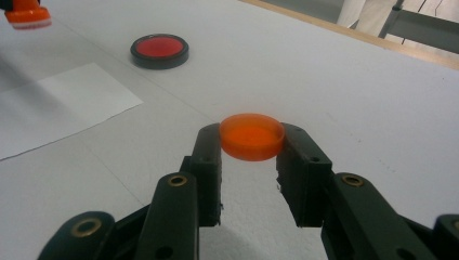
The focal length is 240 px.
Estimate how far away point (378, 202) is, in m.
0.06
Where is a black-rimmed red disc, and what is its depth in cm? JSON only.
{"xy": [158, 50], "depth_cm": 27.8}
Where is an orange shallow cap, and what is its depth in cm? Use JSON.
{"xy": [252, 132], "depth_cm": 10.7}
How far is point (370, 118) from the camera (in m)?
0.23
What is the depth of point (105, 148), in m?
0.18
